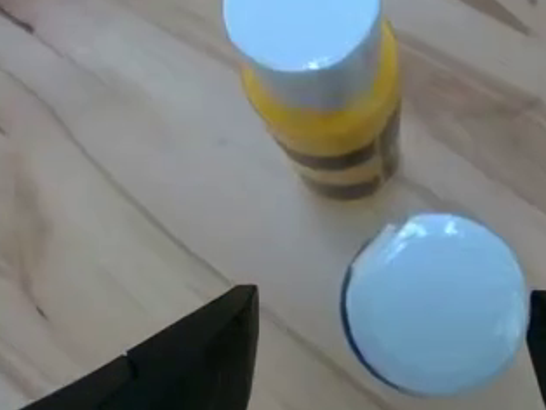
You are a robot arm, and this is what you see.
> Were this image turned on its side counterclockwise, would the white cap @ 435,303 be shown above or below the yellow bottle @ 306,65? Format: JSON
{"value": "above"}
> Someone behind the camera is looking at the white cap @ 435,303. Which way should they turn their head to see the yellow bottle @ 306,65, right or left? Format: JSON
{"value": "left"}
